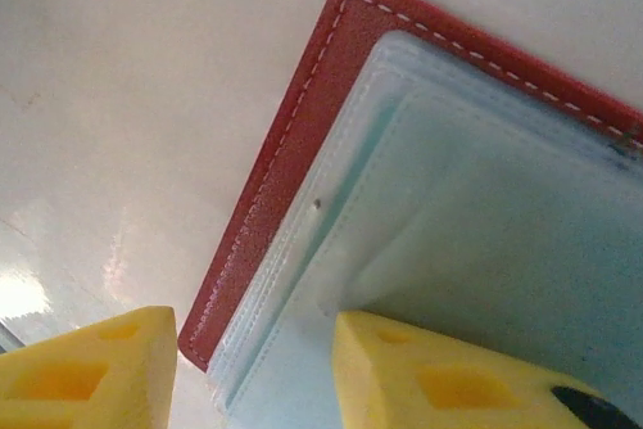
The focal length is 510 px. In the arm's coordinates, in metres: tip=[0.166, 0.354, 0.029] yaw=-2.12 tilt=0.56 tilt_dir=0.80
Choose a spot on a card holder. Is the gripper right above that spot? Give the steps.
Card holder: at (267, 188)
Where the gripper would land: (275, 312)
Gap right in the image: about -0.008 m
Gap up in the image: about 0.021 m
Image right, in the arm's axes = (cos(yaw), sin(yaw)) = (cos(-2.12), sin(-2.12)) = (-0.522, -0.853)
Image up, in the arm's axes = (-sin(yaw), cos(yaw)) = (0.853, -0.522)
Move = gap right * image right + gap up * image up = -0.008 * (-0.522, -0.853) + 0.021 * (0.853, -0.522) = (0.022, -0.004) m
Target = tip + move = (0.166, 0.354) + (0.022, -0.004) = (0.188, 0.350) m
Distance to move = sqrt(0.022^2 + (-0.004)^2) = 0.022 m
Lined up (within 0.02 m)? 0.022 >= 0.02, so no
